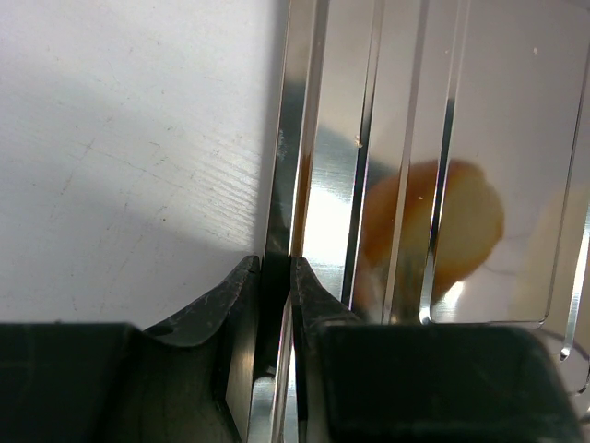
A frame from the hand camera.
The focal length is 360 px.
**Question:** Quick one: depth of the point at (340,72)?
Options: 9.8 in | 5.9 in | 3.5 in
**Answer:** 5.9 in

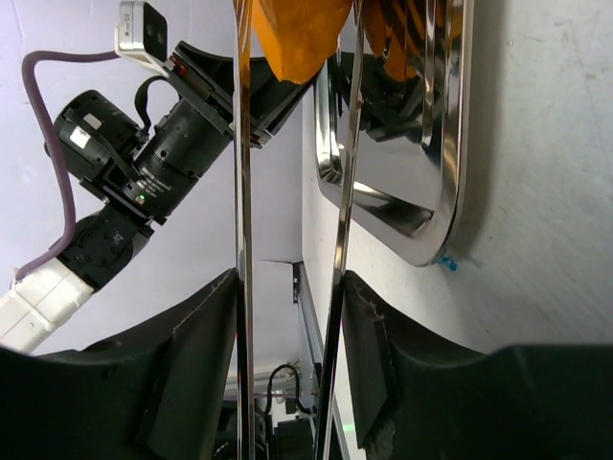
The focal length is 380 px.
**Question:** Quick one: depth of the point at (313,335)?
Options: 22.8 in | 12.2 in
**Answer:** 22.8 in

